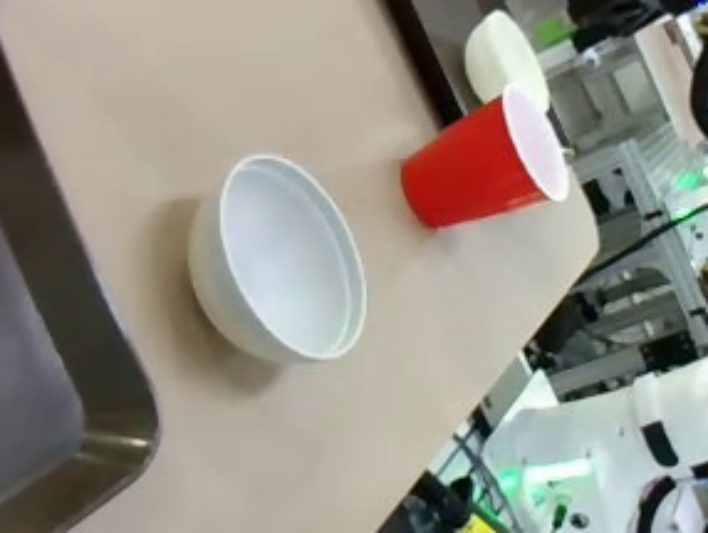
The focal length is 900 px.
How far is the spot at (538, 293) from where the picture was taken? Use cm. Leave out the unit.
86.7

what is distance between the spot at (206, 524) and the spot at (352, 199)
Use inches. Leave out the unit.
11.4

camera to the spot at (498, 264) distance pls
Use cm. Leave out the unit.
80.8

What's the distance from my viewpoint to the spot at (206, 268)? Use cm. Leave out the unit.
42.3

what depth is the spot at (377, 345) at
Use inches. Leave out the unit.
23.2

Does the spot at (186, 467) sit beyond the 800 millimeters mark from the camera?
Nope.

